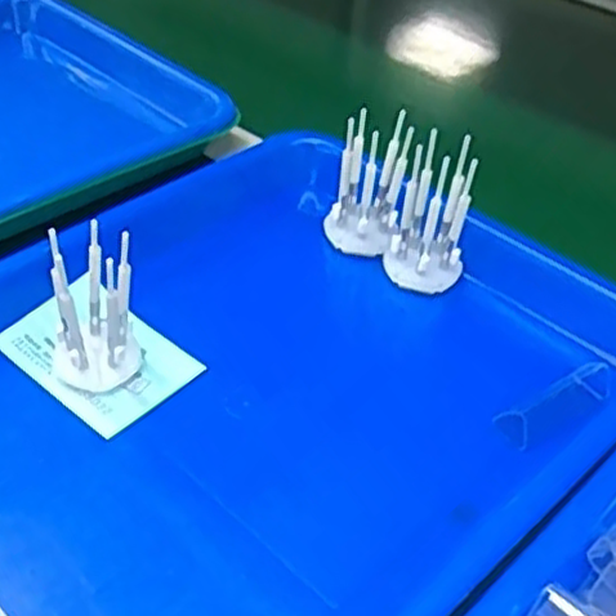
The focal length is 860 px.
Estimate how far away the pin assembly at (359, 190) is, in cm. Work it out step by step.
Opposite edges: (400, 110), (371, 257)
Real size ≈ 7.8 cm
Size in the image = √((400 − 371)² + (257 − 110)²) = 150 px
Depth = focal length × real size ÷ size in the image = 860 × 7.8 ÷ 150 = 44.7 cm
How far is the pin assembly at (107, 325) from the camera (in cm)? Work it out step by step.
Opposite edges: (93, 219), (98, 393)
Real size ≈ 7.4 cm
Size in the image = √((98 − 93)² + (393 − 219)²) = 174 px
Depth = focal length × real size ÷ size in the image = 860 × 7.4 ÷ 174 = 36.6 cm
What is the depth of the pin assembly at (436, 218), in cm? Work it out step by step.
Opposite edges: (466, 134), (443, 292)
Real size ≈ 7.8 cm
Size in the image = √((466 − 443)² + (292 − 134)²) = 160 px
Depth = focal length × real size ÷ size in the image = 860 × 7.8 ÷ 160 = 41.9 cm
